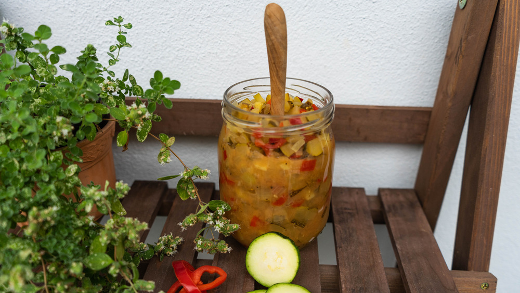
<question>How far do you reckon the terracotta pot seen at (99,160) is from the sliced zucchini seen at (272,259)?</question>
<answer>The 3D distance between the terracotta pot seen at (99,160) and the sliced zucchini seen at (272,259) comes to 18.1 centimetres.</answer>
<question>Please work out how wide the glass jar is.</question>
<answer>A grasp on the glass jar requires a jaw opening of about 9.2 centimetres.</answer>
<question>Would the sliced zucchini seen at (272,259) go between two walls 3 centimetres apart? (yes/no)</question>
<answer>No.</answer>
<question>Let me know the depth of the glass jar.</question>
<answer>The estimated depth of the glass jar from the camera is 33.8 centimetres.</answer>
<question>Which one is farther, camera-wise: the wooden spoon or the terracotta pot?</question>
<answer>Of the pair the wooden spoon and the terracotta pot, the one farther out is the terracotta pot.</answer>
